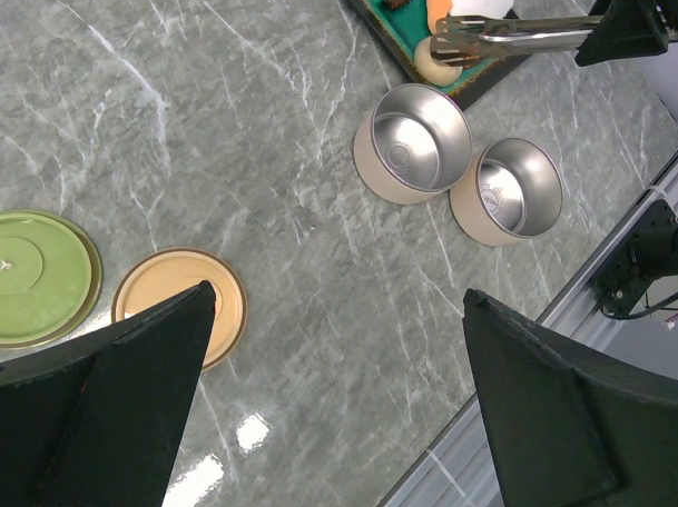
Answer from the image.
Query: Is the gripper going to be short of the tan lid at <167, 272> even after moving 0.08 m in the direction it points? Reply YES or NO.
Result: YES
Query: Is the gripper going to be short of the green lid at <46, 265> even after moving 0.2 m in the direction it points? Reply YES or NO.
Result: NO
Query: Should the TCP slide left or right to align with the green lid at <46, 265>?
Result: left
